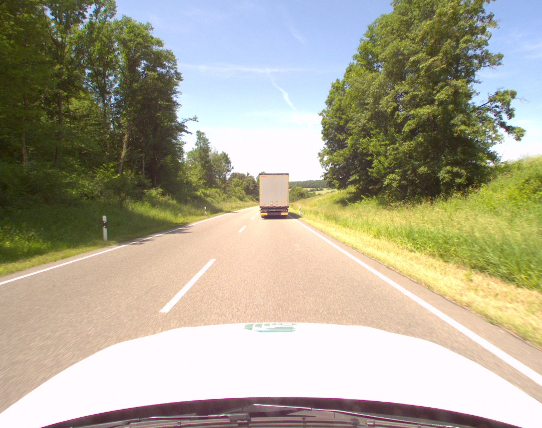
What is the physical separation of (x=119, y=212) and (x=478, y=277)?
74.5 ft

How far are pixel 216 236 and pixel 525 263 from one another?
1105 cm

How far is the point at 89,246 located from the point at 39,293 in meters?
6.28

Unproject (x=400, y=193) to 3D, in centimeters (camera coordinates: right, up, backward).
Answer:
(844, 133, -2136)

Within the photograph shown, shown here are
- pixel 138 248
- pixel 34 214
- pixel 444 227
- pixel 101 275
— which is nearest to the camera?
pixel 101 275

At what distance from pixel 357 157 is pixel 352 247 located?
24416 millimetres

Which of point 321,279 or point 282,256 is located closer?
point 321,279

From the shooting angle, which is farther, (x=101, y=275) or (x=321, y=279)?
(x=101, y=275)

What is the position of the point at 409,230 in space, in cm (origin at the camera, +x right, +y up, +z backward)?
(446, -51, -1054)

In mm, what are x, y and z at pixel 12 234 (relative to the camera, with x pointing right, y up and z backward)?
(-10378, -807, -12864)

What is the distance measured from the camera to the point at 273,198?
2713 centimetres

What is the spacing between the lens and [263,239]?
13341 millimetres

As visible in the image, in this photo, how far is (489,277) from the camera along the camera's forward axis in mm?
6674

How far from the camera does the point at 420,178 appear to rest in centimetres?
2024

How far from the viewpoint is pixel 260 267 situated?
7.56 metres

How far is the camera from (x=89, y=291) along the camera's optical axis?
5675mm

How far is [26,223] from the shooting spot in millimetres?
14210

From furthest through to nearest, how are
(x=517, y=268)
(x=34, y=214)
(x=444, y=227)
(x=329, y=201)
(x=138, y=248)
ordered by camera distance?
(x=329, y=201)
(x=34, y=214)
(x=138, y=248)
(x=444, y=227)
(x=517, y=268)

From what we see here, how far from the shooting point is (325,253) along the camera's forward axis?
31.4 ft

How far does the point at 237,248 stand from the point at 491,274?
687 cm

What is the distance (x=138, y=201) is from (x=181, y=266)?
82.2ft

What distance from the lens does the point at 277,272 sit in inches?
276

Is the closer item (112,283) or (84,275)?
(112,283)
